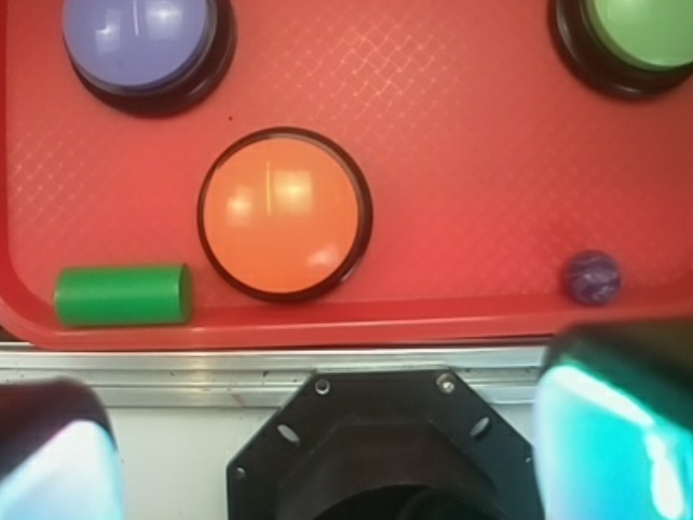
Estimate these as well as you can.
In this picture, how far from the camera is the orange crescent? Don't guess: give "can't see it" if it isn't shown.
can't see it
How far away from the viewer does the small marbled purple ball sit? Don't guess: give "can't see it" if it isn't shown.
270 millimetres
How far apart, point to point, are point (61, 66) and the red tray @ (463, 55)? Don't guess: give "can't see it" if it isn't shown.
213 millimetres
how far away is point (141, 16) from the camera in this shot
245 millimetres
Give a pixel on a light-green button, and its distance along the optical axis in millimeters. Don't guess: give "can't see it" if it isn't shown.
(648, 5), 256 millimetres
What's the depth of point (437, 4) in this frame?
285 millimetres
